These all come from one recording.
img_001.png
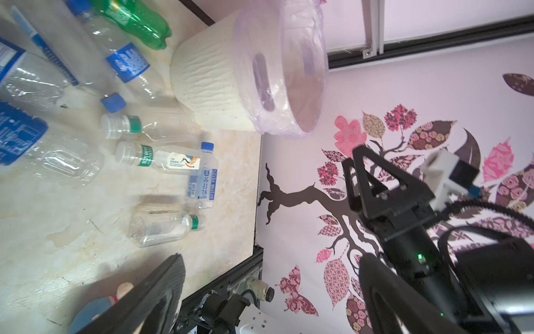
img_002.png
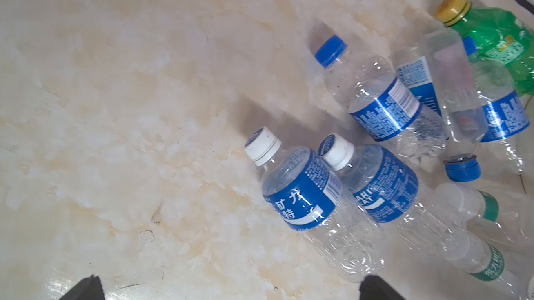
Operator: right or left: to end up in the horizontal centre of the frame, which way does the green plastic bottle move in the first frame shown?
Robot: right
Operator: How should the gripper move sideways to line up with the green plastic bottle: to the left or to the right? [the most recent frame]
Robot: right
